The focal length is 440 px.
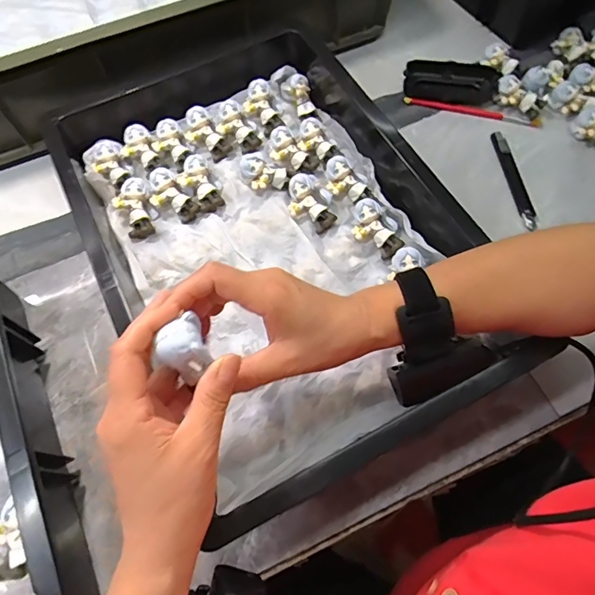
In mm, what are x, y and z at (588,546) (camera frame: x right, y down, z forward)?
(143, 122, 217)

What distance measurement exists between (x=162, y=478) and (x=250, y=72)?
0.459 m

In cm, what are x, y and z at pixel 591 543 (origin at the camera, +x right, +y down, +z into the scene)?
(14.4, 12.1, 21.7)

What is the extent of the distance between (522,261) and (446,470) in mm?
189

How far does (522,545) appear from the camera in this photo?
241 mm

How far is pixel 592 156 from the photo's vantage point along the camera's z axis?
444mm

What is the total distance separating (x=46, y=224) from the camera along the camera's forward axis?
0.482m

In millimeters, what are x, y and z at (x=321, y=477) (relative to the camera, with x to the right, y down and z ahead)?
(16, 121, 296)

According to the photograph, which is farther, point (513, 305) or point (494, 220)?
point (494, 220)

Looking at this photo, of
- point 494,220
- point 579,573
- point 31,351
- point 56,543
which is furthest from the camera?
point 494,220

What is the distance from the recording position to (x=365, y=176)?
45.6cm

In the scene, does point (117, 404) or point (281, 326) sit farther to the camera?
point (281, 326)

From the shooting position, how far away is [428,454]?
14.85 inches

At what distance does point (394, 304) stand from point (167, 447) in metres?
0.167

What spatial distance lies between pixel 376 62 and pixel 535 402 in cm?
44.1

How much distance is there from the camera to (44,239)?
1.568 feet

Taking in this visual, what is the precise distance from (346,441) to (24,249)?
38.7cm

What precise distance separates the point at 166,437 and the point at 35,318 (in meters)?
0.293

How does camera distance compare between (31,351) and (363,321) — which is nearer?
(363,321)

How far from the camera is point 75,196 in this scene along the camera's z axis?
39.7cm

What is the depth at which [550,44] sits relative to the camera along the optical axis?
48.0cm

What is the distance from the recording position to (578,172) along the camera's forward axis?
43.9 centimetres

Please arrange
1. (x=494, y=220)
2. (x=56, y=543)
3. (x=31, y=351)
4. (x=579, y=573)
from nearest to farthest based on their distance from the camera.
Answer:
(x=579, y=573) → (x=56, y=543) → (x=31, y=351) → (x=494, y=220)
